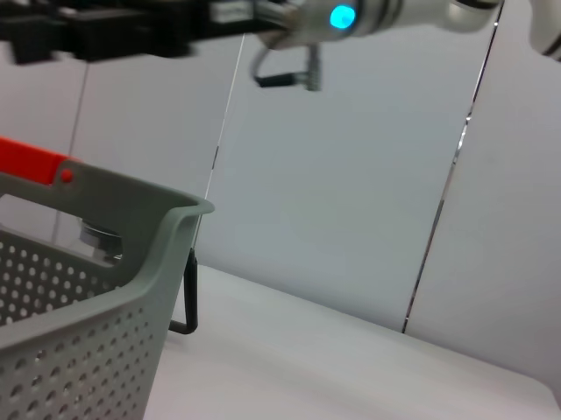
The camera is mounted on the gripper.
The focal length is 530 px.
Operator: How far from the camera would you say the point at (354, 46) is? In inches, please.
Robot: 33.4 in.
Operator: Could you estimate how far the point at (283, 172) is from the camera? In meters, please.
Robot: 0.896 m.
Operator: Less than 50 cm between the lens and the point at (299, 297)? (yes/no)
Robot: No.
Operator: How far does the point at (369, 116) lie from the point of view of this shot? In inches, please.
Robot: 33.3 in.
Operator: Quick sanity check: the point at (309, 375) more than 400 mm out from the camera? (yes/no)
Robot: Yes.
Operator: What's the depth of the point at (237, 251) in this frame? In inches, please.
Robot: 36.6 in.
